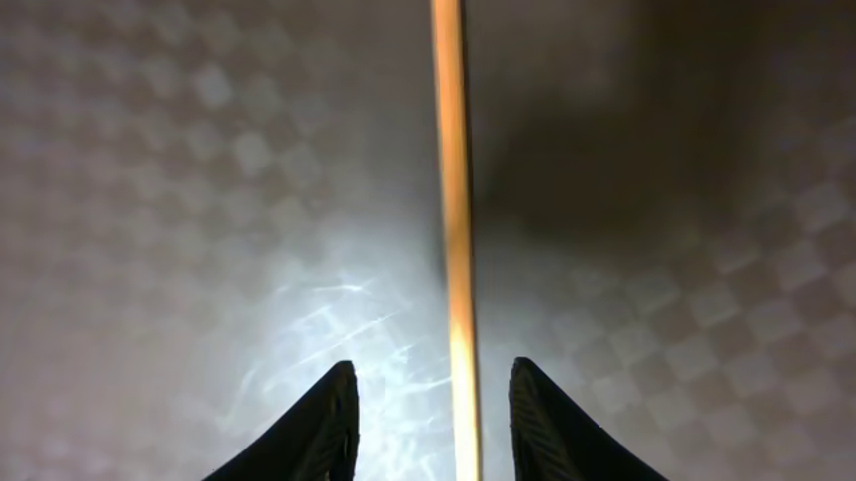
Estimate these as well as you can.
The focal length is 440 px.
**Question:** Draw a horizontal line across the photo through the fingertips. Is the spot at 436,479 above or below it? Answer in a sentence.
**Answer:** In the photo, the spot at 436,479 is below the fingertips.

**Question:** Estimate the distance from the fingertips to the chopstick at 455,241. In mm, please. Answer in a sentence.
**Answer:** Distance from the claw tips to the chopstick at 455,241 is estimated at 54 millimeters.

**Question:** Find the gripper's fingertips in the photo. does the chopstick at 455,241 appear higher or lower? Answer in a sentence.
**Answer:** The chopstick at 455,241 is higher in the photo.

